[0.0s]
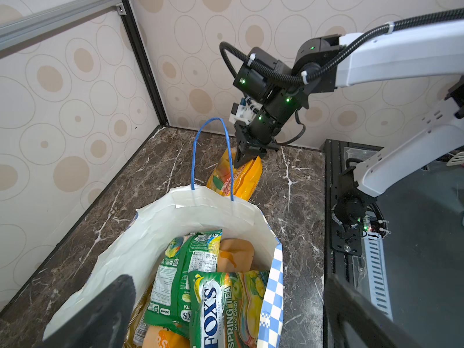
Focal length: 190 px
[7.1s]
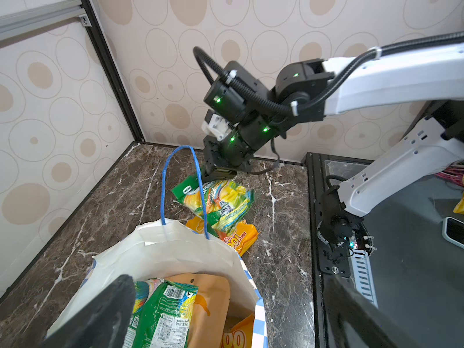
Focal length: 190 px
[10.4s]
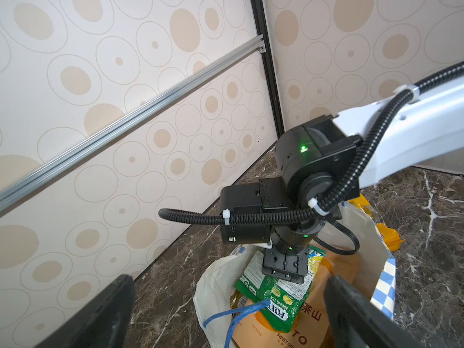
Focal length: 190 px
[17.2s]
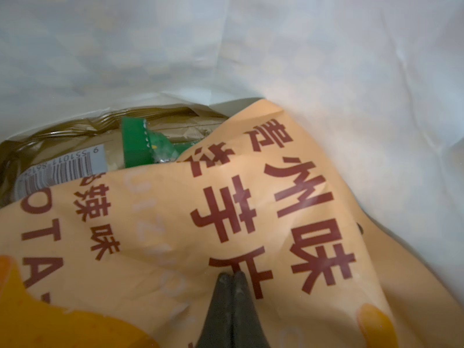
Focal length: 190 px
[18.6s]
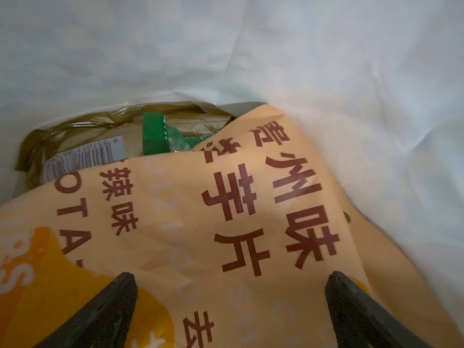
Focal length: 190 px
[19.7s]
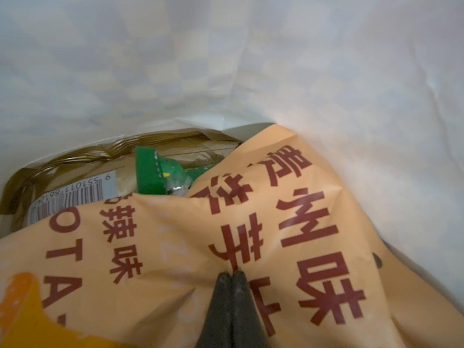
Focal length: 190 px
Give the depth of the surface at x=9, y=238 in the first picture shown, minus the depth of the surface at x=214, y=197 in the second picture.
9.2cm
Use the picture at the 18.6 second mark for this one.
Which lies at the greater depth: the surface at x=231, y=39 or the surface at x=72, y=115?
the surface at x=72, y=115
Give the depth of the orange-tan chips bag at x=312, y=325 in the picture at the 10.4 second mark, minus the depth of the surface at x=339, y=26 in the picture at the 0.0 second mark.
-20.5cm
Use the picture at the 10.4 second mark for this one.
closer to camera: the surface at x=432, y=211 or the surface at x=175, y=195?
the surface at x=432, y=211
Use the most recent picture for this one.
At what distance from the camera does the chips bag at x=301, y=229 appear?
approximately 9.2cm
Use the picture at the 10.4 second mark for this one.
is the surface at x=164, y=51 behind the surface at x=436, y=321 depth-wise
yes
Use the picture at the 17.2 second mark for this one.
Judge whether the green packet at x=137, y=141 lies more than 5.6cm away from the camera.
yes
